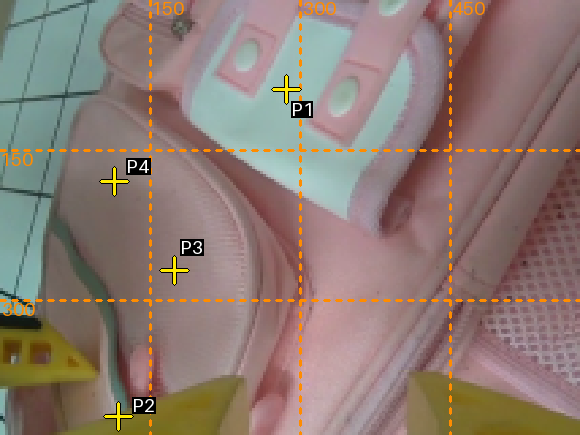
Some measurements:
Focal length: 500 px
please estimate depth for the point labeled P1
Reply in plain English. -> The point labeled P1 lies at roughly 169 mm from the camera.
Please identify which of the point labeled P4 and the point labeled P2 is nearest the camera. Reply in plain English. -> Of the point labeled P4 and the point labeled P2, the lower depth value goes to the point labeled P2.
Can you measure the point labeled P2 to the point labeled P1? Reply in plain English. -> A string stretched from the point labeled P2 to the point labeled P1 would measure 121 mm.
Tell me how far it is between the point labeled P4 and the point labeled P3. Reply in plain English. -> The straight-line distance between the point labeled P4 and the point labeled P3 is 70 mm.
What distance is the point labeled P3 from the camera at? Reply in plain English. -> The estimated depth of the point labeled P3 from the camera is 196 mm.
